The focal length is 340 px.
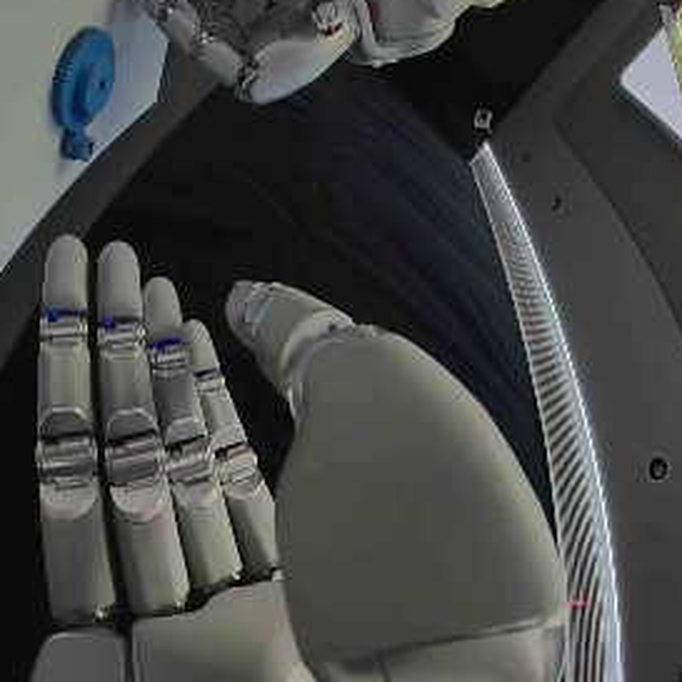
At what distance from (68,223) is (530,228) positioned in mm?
2598

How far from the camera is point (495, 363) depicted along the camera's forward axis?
157.5cm

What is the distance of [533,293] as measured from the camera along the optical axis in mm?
2014

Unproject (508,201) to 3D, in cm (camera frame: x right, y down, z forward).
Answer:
(135.1, -91.1, 246.6)

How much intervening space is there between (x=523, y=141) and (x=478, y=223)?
881mm

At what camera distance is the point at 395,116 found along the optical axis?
2.206 metres

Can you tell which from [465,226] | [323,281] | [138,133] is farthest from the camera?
[465,226]

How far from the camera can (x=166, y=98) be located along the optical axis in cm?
35.5

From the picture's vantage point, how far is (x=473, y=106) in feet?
8.865

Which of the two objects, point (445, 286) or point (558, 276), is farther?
point (558, 276)

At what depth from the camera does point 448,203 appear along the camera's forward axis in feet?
6.758

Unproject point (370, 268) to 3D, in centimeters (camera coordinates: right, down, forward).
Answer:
(11.0, -21.1, 121.3)

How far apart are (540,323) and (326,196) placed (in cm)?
148.7

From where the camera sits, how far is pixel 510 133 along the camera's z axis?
8.673ft

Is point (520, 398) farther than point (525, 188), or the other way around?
point (525, 188)

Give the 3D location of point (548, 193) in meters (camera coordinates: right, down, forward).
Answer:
(1.502, -0.867, 2.118)

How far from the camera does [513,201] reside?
95.26 inches

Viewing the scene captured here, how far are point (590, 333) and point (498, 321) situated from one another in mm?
537

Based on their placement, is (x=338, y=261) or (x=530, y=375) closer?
(x=338, y=261)

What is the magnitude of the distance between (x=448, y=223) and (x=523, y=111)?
1.629 metres

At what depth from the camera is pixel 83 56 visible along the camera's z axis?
14.6 centimetres

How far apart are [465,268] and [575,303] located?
0.703m

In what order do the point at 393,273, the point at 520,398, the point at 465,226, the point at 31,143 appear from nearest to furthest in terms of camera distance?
the point at 31,143 → the point at 393,273 → the point at 520,398 → the point at 465,226
